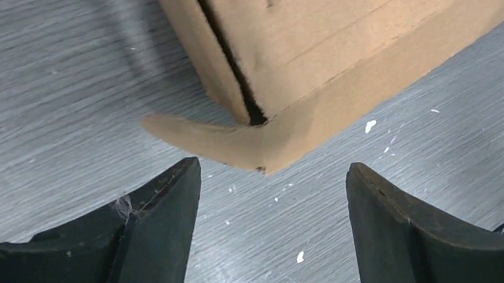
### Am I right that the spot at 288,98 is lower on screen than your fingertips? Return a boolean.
False

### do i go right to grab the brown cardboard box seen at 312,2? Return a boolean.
True

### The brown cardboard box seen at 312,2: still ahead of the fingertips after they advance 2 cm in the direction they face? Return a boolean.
True

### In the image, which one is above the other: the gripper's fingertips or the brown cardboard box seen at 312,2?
The brown cardboard box seen at 312,2

